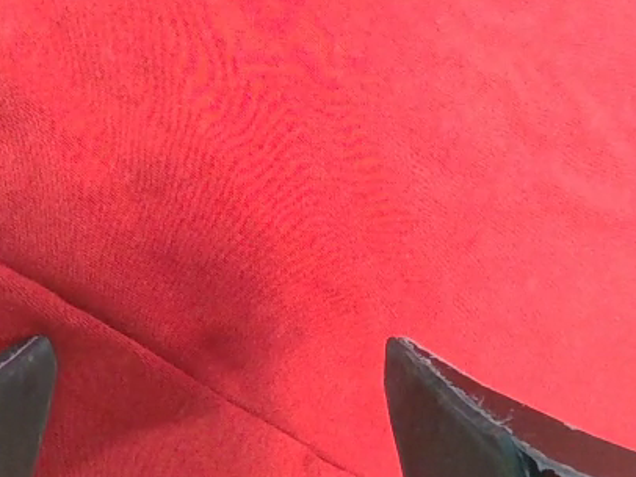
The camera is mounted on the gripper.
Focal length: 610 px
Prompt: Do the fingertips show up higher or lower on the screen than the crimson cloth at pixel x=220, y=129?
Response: lower

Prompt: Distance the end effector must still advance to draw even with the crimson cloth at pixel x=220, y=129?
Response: 4.5 centimeters

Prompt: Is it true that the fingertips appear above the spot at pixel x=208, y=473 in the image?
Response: yes

